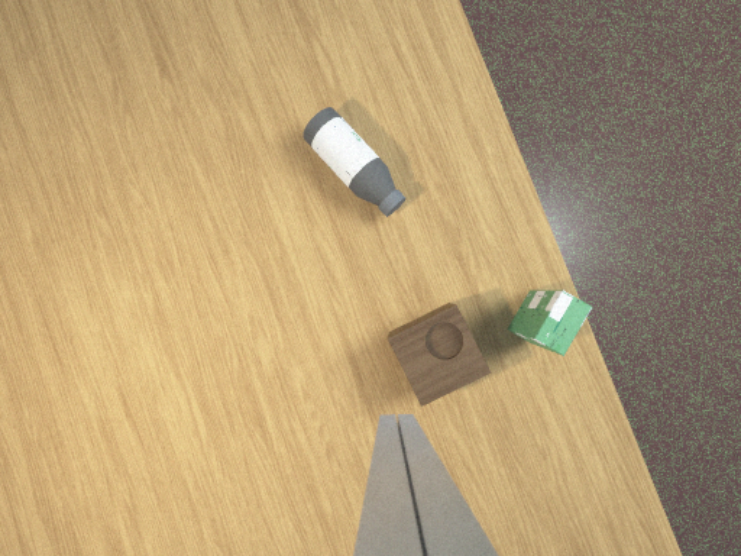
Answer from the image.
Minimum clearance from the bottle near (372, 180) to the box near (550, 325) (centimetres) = 17.3
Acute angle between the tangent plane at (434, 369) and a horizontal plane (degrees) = 0
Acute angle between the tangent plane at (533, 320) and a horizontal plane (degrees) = 90
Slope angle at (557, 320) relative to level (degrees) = 0
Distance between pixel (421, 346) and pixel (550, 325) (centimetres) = 12.1
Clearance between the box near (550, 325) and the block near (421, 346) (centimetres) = 4.5
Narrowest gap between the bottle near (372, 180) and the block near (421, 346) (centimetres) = 11.7
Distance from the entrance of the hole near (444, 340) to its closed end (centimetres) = 0.8
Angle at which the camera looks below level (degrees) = 86
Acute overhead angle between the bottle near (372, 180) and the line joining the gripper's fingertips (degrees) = 49
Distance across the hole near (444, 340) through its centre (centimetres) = 3.8
